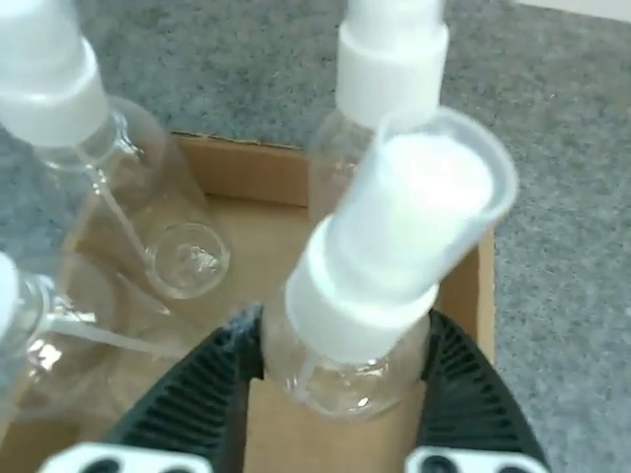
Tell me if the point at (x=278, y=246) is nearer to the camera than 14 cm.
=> Nope
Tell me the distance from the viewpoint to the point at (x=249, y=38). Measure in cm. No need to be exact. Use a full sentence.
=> The point at (x=249, y=38) is at a depth of 25 cm.
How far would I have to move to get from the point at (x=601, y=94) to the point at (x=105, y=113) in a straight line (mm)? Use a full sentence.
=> The distance separating the point at (x=601, y=94) and the point at (x=105, y=113) is roughly 242 mm.
